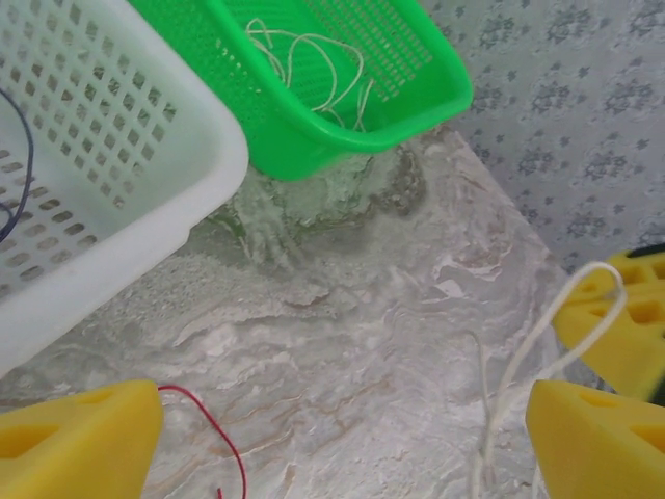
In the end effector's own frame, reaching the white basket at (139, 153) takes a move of 10.6 cm left, 2.6 cm up and 14.2 cm forward.
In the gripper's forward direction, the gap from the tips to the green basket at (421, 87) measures 38.8 cm.
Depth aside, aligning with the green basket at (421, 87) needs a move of 8.2 cm right and 4.2 cm up.
